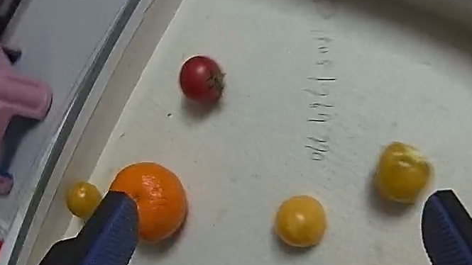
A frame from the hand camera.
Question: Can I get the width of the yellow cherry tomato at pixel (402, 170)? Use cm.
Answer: 2.0 cm.

